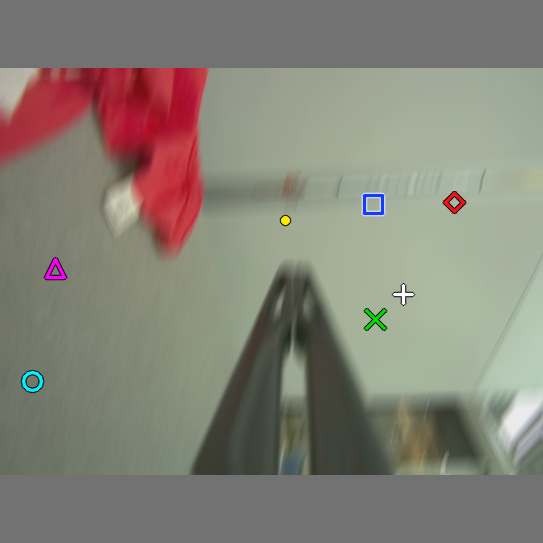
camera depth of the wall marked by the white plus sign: 0.860 m
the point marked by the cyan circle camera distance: 0.153 m
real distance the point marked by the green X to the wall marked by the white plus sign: 0.132 m
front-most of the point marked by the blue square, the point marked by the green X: the point marked by the blue square
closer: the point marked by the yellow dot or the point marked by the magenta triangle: the point marked by the magenta triangle
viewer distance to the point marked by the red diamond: 0.679 m
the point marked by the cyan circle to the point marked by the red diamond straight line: 0.836 m
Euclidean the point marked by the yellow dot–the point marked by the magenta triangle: 0.640 m
